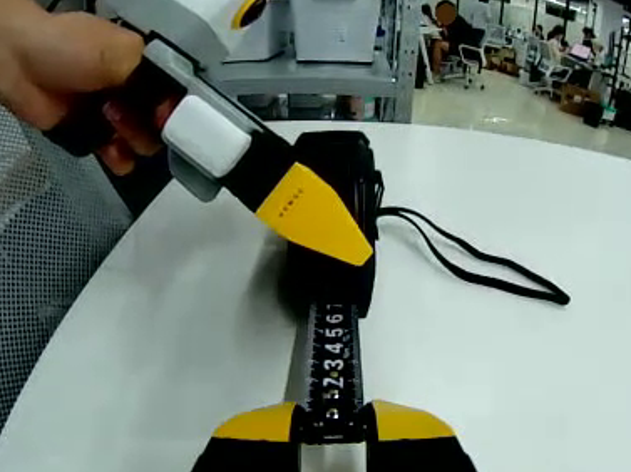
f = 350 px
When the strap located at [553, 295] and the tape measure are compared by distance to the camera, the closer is the tape measure.
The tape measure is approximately twenty millimetres in width.
